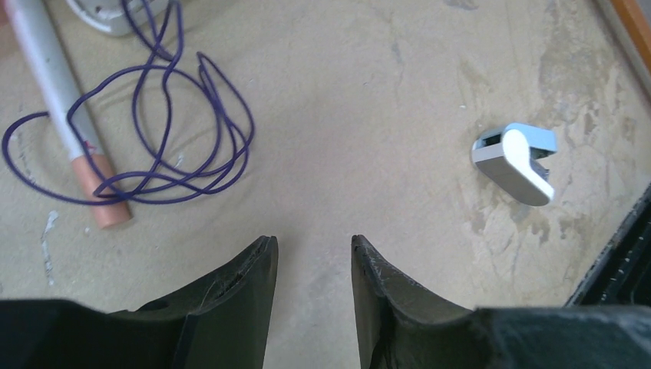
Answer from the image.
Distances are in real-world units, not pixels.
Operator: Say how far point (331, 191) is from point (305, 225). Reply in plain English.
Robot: It's about 25 mm.
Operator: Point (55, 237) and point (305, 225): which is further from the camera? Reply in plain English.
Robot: Point (305, 225) is further.
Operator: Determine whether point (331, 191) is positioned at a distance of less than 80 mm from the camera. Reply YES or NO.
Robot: NO
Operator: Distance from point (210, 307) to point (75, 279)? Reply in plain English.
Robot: Around 106 mm.
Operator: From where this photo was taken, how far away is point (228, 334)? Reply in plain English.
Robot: Point (228, 334) sits about 74 mm away.
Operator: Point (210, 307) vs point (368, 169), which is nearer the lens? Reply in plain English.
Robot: Point (210, 307) is nearer.
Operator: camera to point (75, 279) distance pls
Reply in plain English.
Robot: I'd say 137 mm.
